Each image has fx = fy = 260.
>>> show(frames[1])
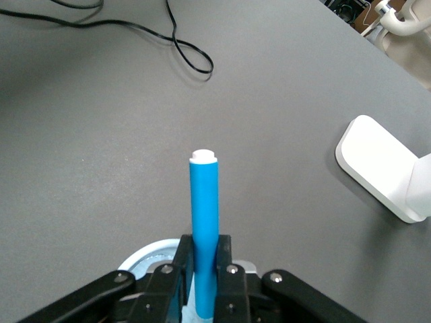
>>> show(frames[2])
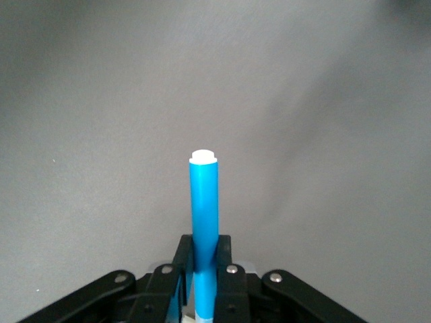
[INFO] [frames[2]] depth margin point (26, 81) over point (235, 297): 7.3 in
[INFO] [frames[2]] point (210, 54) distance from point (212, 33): 0.9 in
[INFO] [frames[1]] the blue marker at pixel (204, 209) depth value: 5.5 in
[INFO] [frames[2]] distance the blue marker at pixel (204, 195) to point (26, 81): 10.4 in
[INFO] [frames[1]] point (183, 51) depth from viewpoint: 15.1 in
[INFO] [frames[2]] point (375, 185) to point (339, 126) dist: 3.5 in
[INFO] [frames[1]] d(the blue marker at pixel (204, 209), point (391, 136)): 16.8 in
